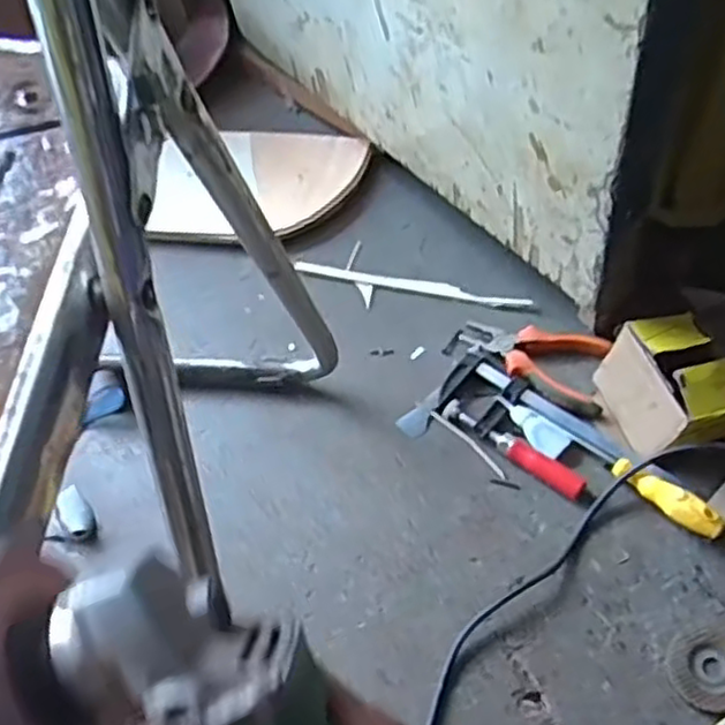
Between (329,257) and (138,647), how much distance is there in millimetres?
666

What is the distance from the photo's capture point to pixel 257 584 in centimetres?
69.1

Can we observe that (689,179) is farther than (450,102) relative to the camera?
Yes

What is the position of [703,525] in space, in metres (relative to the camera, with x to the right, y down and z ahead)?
(0.304, 0.145, 0.664)

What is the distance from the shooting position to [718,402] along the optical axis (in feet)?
2.265

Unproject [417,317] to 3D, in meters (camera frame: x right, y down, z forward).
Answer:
(0.061, -0.044, 0.843)

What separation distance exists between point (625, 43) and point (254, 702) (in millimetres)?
472

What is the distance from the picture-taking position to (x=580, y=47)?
0.567 m

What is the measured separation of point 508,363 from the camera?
0.782 meters

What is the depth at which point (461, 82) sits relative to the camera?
710 mm

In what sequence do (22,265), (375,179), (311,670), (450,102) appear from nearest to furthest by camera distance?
(311,670) < (22,265) < (450,102) < (375,179)

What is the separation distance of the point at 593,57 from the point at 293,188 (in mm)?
428

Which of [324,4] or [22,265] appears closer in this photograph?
[22,265]

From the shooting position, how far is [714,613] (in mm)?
645

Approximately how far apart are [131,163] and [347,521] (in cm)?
46.2

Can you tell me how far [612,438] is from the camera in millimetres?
738

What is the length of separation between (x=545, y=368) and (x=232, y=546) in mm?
352

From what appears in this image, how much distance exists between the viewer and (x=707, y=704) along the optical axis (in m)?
0.602

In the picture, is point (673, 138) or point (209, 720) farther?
point (673, 138)

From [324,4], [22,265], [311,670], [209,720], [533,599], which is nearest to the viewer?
[209,720]

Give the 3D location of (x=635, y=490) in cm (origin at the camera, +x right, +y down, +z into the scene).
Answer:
(25.5, 12.0, 70.2)

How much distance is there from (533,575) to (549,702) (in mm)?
108

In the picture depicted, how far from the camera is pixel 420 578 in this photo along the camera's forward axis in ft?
2.257
